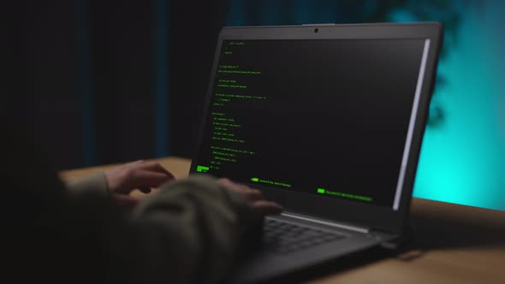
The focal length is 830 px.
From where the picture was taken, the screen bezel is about 102 cm away.
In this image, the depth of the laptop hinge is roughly 97 cm.
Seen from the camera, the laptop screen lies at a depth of 102 cm.
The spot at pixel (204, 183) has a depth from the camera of 81 cm.
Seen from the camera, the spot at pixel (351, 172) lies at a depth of 97 cm.
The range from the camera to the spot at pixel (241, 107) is 108 cm.
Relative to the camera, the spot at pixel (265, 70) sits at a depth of 107 cm.
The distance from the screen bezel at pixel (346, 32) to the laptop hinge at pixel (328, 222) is 24 cm.
